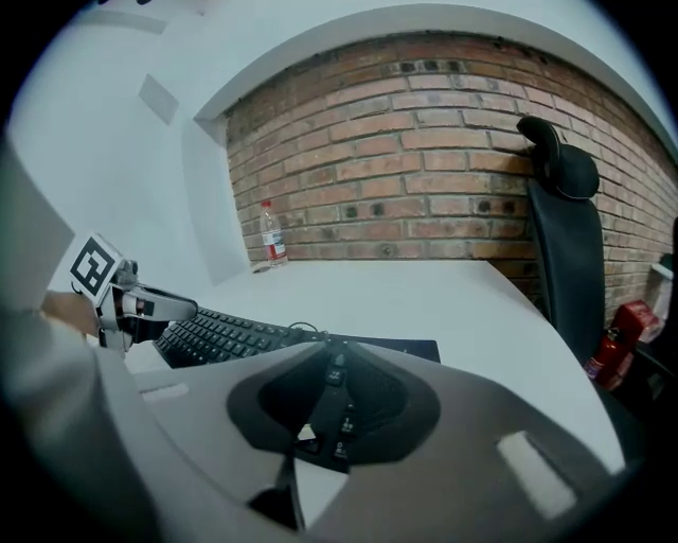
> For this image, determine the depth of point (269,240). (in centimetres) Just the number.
48.3
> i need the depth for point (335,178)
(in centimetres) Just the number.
43.2
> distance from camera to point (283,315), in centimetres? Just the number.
27.6
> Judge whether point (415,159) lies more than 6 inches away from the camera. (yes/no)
yes
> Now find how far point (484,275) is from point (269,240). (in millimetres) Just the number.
592
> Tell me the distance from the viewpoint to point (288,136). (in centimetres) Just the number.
42.5
